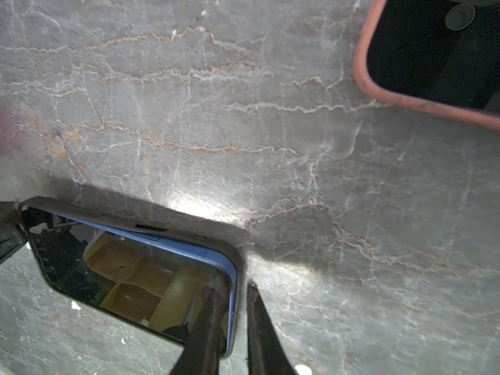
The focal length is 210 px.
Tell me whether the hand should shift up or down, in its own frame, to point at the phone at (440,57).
Up
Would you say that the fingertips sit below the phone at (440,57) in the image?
Yes
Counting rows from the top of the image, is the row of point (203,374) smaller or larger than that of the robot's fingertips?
Larger
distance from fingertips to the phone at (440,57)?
About 11.2 cm
